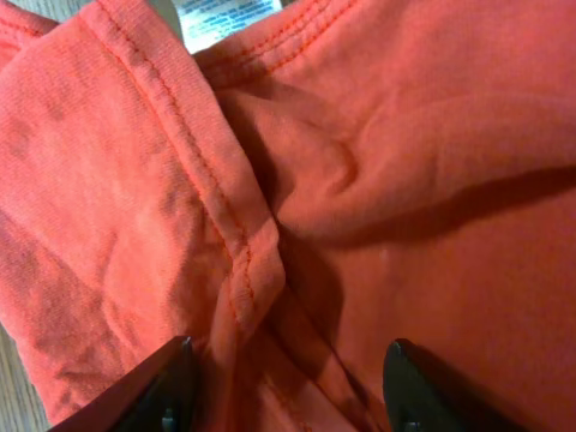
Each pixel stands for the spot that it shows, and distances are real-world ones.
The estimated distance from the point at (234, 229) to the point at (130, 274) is 0.03 m.
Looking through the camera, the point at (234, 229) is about 0.09 m away.
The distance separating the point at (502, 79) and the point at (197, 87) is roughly 0.06 m.
